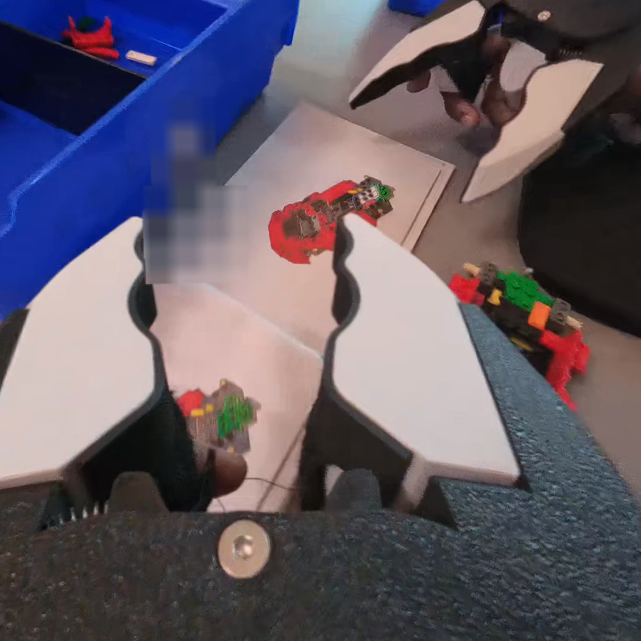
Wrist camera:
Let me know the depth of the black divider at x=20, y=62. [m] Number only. 0.218
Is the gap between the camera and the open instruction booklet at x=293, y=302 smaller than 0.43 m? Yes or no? Yes.
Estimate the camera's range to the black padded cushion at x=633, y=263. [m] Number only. 0.281
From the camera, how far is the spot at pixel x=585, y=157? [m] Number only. 0.317
